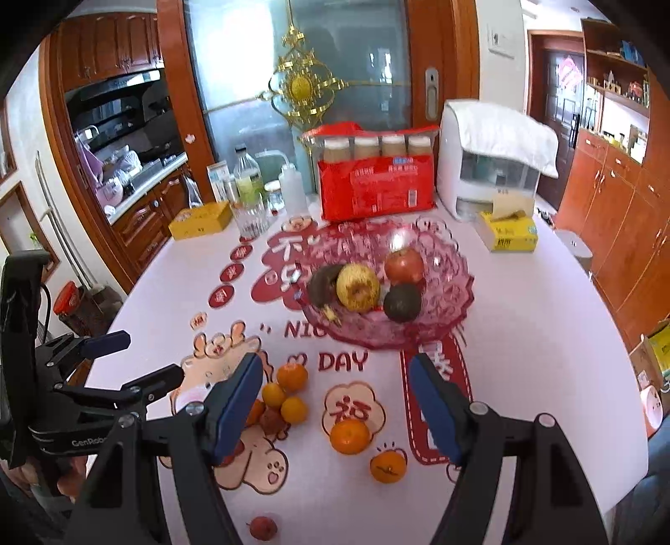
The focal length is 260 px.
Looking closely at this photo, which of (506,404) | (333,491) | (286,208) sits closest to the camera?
(333,491)

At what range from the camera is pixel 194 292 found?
0.481m

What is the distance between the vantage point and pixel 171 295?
482 mm

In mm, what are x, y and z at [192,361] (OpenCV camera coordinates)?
(-240, 121, 367)

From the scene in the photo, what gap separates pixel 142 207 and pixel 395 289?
160.1 centimetres

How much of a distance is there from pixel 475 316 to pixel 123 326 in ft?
2.367

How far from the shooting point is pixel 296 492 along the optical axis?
0.752 ft

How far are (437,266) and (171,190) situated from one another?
1828mm

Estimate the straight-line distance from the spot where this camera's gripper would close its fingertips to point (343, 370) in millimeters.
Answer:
229

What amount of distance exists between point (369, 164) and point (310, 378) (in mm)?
441

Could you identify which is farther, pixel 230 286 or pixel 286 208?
pixel 286 208

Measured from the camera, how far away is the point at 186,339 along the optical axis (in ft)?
1.305

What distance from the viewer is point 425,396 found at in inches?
3.68

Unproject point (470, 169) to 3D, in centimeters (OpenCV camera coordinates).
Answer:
(29.9, -26.5, 46.9)

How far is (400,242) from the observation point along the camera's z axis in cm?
46.1

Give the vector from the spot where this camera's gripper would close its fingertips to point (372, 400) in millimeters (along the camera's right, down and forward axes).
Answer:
(46, 109, 180)

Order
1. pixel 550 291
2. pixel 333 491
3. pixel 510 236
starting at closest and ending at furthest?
pixel 333 491 < pixel 550 291 < pixel 510 236

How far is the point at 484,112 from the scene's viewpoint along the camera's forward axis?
0.384 m

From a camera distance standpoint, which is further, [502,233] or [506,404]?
[502,233]

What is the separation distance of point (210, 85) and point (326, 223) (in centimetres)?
55.9

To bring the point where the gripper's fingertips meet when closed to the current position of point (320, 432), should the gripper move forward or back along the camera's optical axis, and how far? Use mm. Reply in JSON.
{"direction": "forward", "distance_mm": 155}

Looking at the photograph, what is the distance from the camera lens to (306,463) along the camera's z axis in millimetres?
256

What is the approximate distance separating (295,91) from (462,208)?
53.1 cm

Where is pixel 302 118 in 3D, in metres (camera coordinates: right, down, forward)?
(-0.094, -0.468, 0.591)

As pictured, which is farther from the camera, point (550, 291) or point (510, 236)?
point (510, 236)

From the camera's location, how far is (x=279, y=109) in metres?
0.576

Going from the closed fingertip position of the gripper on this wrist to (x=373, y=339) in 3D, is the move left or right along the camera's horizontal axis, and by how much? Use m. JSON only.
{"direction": "right", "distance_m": 0.047}
